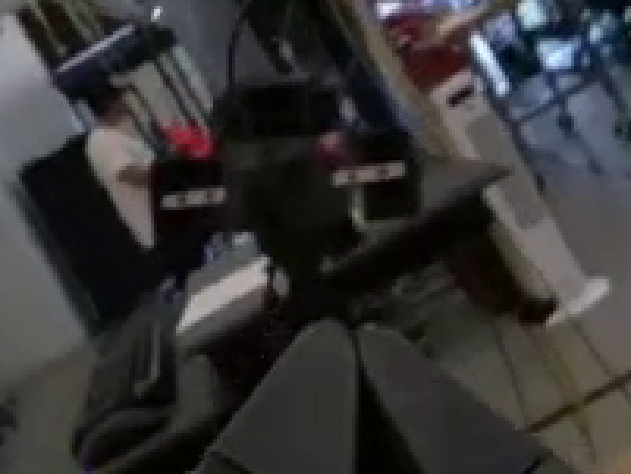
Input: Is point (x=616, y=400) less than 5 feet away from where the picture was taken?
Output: nope
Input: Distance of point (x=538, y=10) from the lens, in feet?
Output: 17.5 feet
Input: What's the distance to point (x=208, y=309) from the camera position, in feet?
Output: 4.3 feet
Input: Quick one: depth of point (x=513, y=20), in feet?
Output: 17.5 feet
